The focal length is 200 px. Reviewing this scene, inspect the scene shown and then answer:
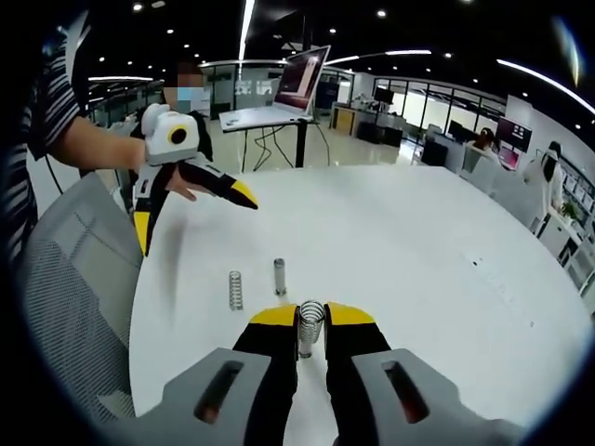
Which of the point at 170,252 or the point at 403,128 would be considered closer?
the point at 170,252

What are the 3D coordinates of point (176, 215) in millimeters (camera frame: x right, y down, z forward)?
(-269, -11, 351)

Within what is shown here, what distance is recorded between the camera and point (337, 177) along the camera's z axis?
1.798ft

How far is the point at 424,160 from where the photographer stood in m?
4.005

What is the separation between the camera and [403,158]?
3.894 metres

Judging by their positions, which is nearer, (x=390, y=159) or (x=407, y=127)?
(x=390, y=159)

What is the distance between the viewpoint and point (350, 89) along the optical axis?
191.28 inches

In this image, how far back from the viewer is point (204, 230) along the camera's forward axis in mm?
320

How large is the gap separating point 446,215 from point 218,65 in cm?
627.0

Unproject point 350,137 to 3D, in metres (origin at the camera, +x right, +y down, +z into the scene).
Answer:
(1.200, -2.138, 4.713)

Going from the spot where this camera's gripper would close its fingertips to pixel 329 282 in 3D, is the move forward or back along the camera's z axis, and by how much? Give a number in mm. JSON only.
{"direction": "forward", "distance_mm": 128}

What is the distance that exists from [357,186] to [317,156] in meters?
2.863

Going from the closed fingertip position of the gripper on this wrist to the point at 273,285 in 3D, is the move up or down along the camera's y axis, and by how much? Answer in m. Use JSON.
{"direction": "down", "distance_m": 0.023}

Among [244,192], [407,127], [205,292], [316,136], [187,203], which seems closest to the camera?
[205,292]

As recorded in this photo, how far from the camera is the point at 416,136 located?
4607 millimetres

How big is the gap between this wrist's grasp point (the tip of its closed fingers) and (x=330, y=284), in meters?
0.130

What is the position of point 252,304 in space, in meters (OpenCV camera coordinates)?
(-0.063, 0.101, 0.217)

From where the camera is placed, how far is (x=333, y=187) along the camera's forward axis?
494mm

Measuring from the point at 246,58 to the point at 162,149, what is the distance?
6.101 metres

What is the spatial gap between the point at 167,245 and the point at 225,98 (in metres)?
5.731

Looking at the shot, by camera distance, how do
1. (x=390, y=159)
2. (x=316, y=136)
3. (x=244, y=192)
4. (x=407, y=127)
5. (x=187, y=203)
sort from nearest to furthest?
(x=244, y=192) → (x=187, y=203) → (x=390, y=159) → (x=316, y=136) → (x=407, y=127)

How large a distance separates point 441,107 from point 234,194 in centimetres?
615.4

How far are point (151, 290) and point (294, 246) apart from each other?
0.765 feet

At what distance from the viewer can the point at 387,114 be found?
4421 millimetres

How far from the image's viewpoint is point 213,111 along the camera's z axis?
449.7cm

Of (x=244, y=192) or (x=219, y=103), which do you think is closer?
(x=244, y=192)

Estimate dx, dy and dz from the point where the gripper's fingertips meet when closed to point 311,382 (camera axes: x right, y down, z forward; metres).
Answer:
(0.003, 0.097, 0.019)
